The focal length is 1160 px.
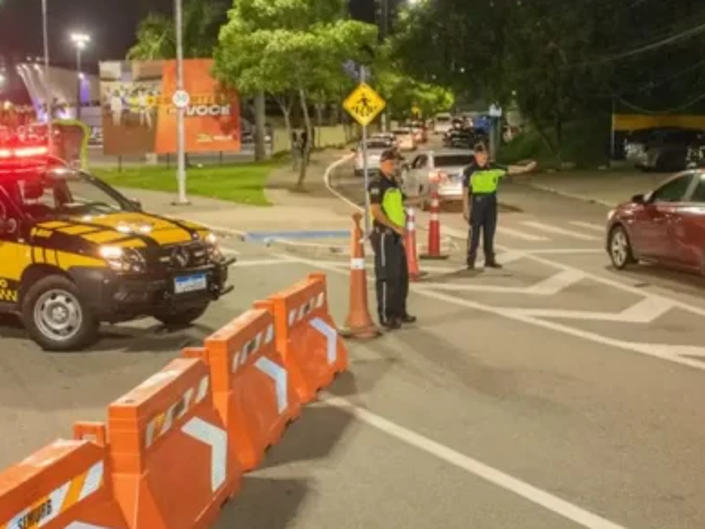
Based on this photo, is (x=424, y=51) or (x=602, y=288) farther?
(x=424, y=51)

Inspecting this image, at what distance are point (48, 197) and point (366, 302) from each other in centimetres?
344

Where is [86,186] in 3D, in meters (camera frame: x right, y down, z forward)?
(-3.07, -0.90, 13.21)

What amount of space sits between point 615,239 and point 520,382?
324 inches

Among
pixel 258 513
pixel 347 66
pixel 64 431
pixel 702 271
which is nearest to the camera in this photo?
pixel 258 513

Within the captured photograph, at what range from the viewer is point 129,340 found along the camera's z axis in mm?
11405

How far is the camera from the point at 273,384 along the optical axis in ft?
25.4

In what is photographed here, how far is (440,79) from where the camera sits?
5095cm

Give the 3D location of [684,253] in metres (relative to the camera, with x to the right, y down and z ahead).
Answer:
(4.30, -0.15, 15.28)

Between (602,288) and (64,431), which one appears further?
(602,288)

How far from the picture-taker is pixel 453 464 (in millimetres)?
7279

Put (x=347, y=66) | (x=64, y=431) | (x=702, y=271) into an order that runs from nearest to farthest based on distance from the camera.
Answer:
(x=64, y=431) → (x=702, y=271) → (x=347, y=66)

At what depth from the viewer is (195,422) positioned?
597cm

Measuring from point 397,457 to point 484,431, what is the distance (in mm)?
888

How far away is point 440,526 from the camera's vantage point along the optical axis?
613 centimetres

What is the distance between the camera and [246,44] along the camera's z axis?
1416 inches

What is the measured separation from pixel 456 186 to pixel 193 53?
119 feet

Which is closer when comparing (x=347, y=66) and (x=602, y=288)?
(x=602, y=288)

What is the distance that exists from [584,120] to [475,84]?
7.51 metres

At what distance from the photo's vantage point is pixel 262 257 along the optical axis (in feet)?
62.7

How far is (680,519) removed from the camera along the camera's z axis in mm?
6304

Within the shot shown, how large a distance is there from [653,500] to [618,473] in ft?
1.73

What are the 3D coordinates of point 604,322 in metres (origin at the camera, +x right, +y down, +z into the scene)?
(2.73, 0.63, 12.79)
